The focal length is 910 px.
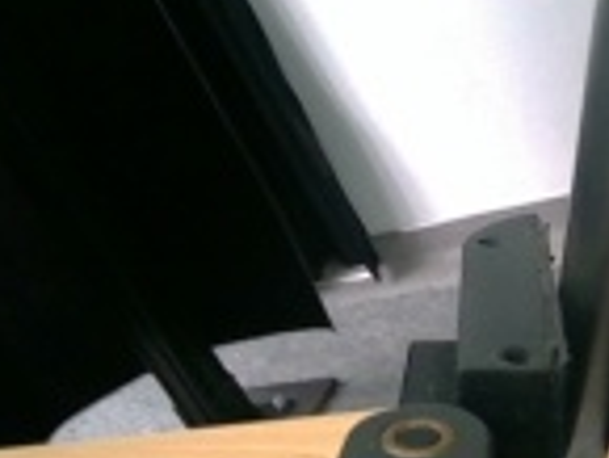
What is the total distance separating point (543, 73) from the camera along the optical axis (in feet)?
5.598

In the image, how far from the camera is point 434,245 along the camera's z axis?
6.698 ft

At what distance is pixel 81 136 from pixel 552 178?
89.5 cm

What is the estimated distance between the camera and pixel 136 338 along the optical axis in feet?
5.467

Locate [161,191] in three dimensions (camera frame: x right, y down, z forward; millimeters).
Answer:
(-214, -59, 1526)

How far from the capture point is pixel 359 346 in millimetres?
1884

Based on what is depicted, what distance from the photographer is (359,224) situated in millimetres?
2106

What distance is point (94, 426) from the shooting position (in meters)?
1.758

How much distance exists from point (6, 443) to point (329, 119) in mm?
887

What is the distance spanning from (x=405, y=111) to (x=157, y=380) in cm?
71.8

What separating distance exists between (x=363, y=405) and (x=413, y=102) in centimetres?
62.4

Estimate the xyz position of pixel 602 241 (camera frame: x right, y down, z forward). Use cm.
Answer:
(2.9, 0.1, 8.4)

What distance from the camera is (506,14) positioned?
5.506 ft

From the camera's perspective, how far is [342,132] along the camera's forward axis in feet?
6.578

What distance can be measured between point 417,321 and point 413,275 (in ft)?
0.649

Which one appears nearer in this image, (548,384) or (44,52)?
(548,384)

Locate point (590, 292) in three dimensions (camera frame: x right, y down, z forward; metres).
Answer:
(0.028, 0.006, 0.086)

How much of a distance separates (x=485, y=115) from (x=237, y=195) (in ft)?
1.945

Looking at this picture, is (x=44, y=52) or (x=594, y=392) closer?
(x=594, y=392)

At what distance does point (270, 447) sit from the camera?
0.477 metres
